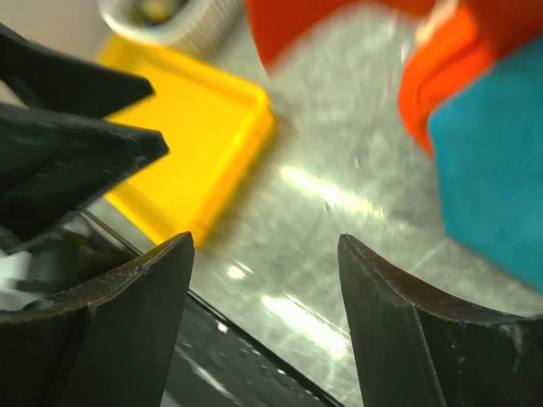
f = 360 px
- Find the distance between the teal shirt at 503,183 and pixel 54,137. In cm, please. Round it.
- 36 cm
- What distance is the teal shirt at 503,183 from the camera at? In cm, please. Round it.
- 33 cm
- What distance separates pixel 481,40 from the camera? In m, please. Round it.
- 0.33 m
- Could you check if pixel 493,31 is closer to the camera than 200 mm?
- no
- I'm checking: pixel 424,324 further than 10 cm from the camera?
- no
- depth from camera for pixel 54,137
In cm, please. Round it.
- 15 cm
